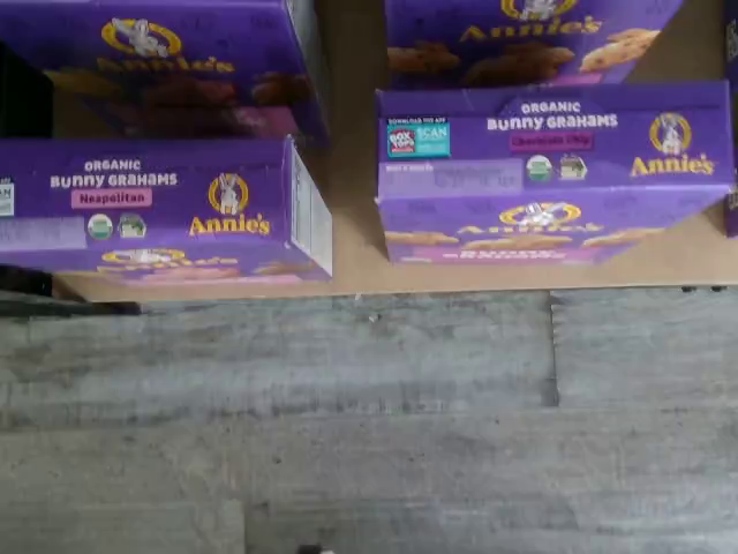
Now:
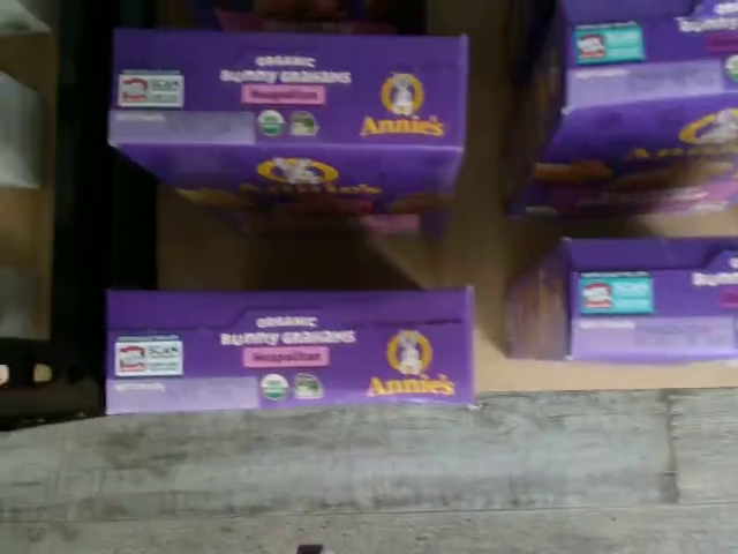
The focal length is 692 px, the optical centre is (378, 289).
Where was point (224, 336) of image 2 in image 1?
[53, 179]
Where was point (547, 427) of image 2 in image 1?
[437, 337]
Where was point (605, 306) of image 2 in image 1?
[408, 150]
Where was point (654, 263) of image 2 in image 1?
[455, 111]
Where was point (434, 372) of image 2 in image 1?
[251, 212]
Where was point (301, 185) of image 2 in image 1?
[153, 59]
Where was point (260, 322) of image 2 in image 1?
[87, 166]
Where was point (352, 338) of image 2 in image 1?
[174, 181]
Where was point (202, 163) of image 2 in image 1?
[48, 29]
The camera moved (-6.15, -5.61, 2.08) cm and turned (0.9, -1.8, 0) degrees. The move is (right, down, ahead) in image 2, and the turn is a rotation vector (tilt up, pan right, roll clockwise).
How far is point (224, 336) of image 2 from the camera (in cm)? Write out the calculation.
Same point in image 1: (53, 179)
Lens distortion: small
With the camera's turn undone = (53, 179) rotated by (-0.9, 1.8, 0) degrees = (80, 192)
Shift in x = 80 - 224 = -144 px
Pixels from centre = 80 - 378 = -298 px
Depth = (focal length · move right - pixels from centre · move ahead) / shift = (692 · (-6.15) - (-298) · 2.08) / (-144) = (-4255.8 - (-619.84)) / (-144) = -3635.96 / (-144) = 25.2 cm
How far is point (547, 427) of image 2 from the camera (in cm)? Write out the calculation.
Same point in image 1: (437, 337)
Lens distortion: small
With the camera's turn undone = (437, 337) rotated by (-0.9, 1.8, 0) degrees = (459, 348)
Shift in x = 459 - 547 = -88 px
Pixels from centre = 459 - 378 = 81 px
Depth = (focal length · move right - pixels from centre · move ahead) / shift = (692 · (-6.15) - 81 · 2.08) / (-88) = (-4255.8 - 168.48) / (-88) = -4424.28 / (-88) = 50.3 cm
